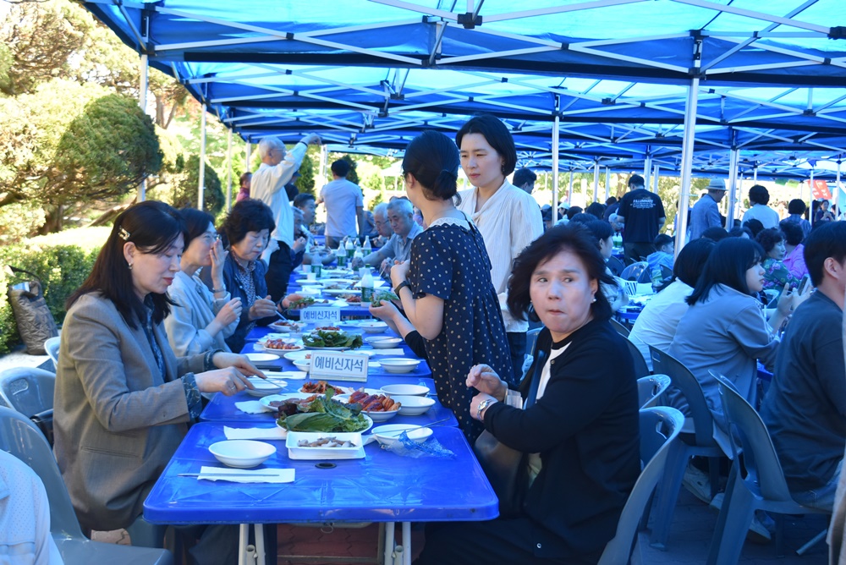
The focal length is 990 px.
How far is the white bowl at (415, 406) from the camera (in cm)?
307.3
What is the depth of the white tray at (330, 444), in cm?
243.0
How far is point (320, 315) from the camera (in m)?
4.899
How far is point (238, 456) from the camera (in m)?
2.444
